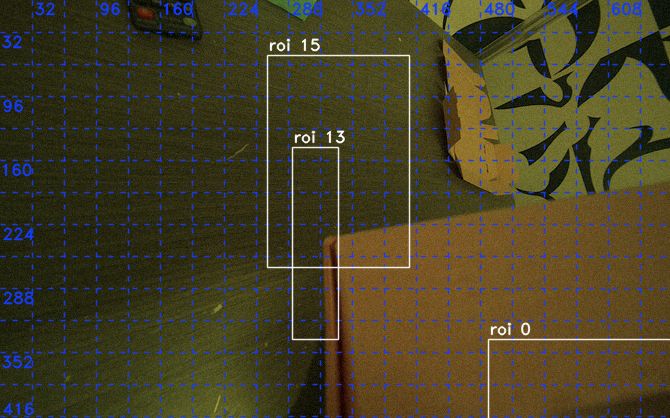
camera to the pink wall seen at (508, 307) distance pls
approximately 51 mm
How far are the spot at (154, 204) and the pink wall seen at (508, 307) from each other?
approximately 198 mm
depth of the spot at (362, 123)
approximately 304 mm
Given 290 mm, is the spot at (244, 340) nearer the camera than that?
yes
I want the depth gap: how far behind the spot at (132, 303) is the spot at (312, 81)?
approximately 124 mm
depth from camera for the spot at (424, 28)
approximately 482 mm
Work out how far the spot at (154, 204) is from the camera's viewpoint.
approximately 159 mm
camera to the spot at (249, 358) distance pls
approximately 175 mm
